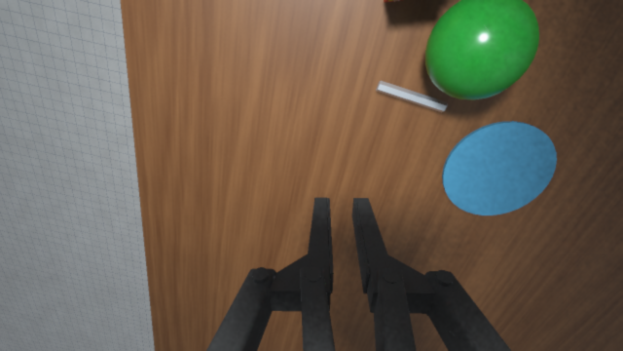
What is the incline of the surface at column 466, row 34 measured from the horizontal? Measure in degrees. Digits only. 38
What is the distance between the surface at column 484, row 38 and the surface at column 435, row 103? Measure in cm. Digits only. 7.6
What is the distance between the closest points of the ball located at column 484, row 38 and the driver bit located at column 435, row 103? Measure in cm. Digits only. 1.7
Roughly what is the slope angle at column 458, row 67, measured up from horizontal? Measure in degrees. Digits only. 39
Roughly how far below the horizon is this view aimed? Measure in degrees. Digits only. 62
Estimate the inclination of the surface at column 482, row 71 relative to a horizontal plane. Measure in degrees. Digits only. 23
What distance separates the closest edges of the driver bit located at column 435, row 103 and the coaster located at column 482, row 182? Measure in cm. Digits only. 3.4
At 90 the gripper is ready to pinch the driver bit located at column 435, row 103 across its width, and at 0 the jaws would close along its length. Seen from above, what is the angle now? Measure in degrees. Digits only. 17
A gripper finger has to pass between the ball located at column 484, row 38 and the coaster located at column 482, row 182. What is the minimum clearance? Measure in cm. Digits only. 4.4
